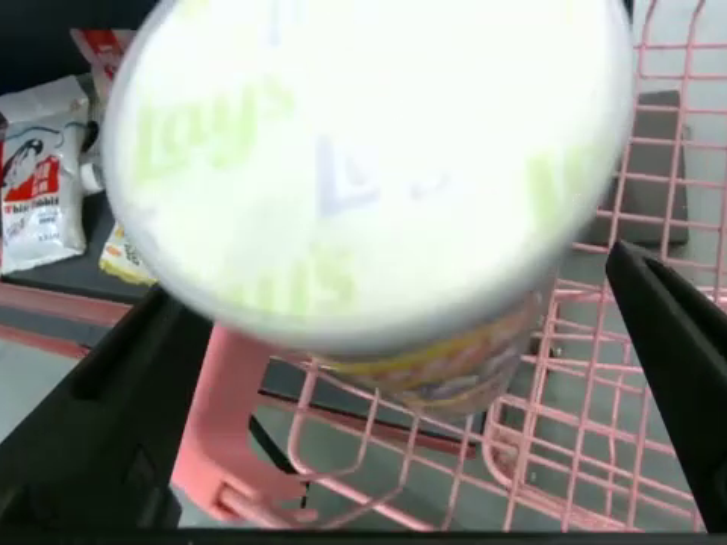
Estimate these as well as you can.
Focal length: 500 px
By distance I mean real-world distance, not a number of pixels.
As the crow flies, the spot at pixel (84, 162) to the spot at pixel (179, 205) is 59.5 cm.
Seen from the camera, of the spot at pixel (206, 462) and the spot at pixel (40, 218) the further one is the spot at pixel (40, 218).
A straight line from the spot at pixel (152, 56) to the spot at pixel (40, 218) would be 58.7 cm long.
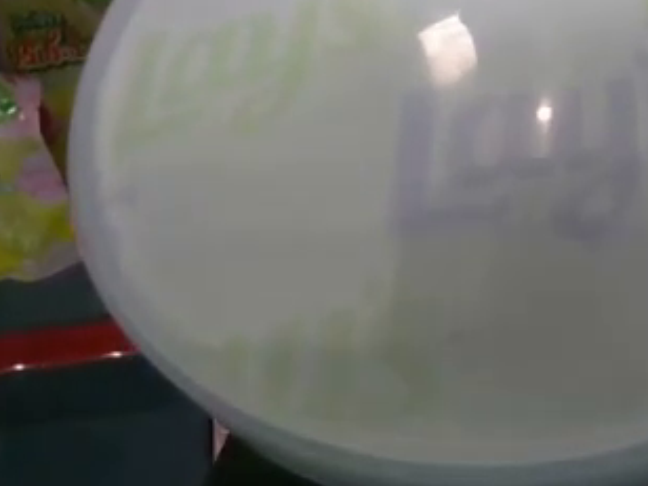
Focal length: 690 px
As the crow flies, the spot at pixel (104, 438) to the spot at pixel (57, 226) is 46.9 cm.
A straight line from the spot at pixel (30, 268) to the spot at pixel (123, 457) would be 42.2 cm long.
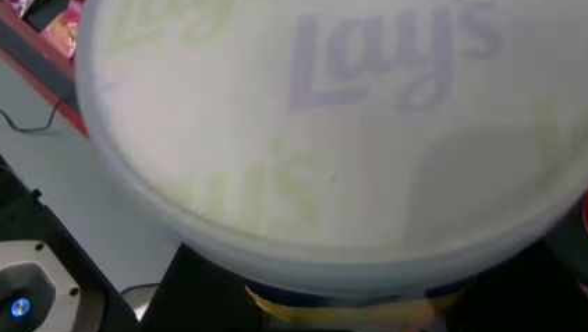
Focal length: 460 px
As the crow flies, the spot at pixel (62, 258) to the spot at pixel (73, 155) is 101.1 cm.
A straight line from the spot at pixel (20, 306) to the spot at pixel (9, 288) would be 2.1 cm long.
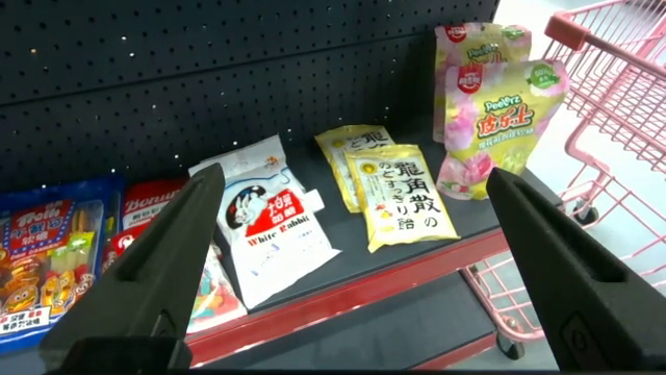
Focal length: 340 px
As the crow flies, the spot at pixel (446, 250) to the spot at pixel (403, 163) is 15.8 cm.
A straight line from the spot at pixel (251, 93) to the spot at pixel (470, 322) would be 70.6 cm long.
